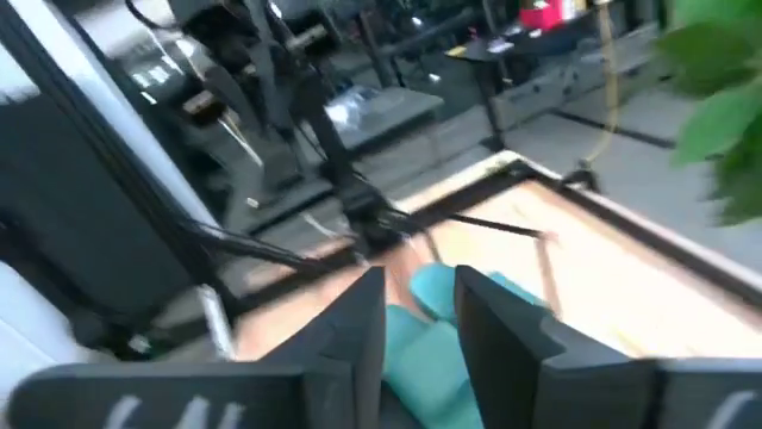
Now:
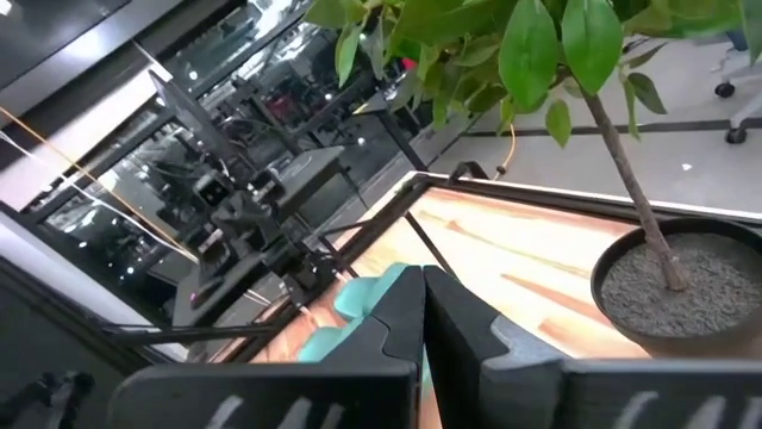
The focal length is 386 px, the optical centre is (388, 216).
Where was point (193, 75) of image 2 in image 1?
out of view
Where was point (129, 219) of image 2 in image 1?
hidden
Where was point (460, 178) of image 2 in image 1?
[570, 184]
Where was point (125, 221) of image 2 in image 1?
hidden
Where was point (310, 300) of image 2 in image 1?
[371, 254]
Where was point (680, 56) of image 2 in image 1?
out of view
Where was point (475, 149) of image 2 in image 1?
[559, 131]
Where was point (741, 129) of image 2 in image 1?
out of view
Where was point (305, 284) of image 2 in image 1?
[371, 235]
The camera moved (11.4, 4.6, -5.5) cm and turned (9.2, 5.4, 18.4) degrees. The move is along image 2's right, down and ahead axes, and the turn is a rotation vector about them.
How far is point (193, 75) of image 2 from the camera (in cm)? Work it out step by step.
In image 1: out of view, so can't triangulate
Depth by eye ≈ 358.8 cm
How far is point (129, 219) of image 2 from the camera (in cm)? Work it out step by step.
In image 1: hidden, so can't triangulate
Depth by eye ≈ 355.2 cm
